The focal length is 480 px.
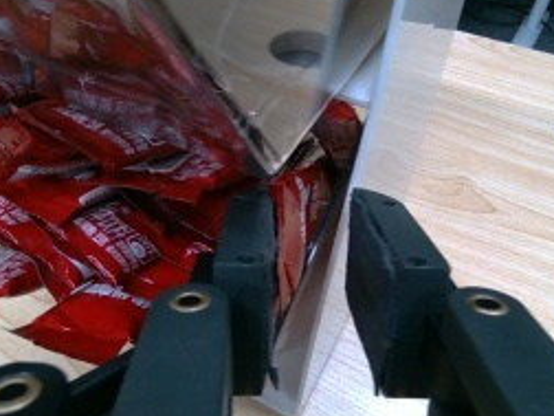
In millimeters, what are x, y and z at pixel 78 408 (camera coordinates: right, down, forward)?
(-26, 26, 61)

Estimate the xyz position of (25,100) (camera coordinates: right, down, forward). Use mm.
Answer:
(-59, -25, 111)

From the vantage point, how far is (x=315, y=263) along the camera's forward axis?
134mm

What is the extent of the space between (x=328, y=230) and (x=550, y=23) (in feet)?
6.009

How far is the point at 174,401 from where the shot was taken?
54mm

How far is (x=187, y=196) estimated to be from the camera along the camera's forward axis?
0.097 m

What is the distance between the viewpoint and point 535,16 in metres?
1.462

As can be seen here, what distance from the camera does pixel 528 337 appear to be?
0.211 feet

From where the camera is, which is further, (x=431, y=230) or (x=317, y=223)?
(x=431, y=230)

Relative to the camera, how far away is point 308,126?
93 mm

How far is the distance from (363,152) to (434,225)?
15.9 cm

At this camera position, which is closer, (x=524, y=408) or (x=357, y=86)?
(x=524, y=408)

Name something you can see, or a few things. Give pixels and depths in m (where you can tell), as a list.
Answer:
- red sachets (27, 170): 0.109 m
- white open-fronted box (416, 82)

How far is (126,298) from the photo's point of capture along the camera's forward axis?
4.54 inches

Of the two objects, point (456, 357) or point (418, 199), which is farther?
point (418, 199)

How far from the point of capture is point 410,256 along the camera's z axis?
79mm

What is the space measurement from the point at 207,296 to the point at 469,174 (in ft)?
0.766
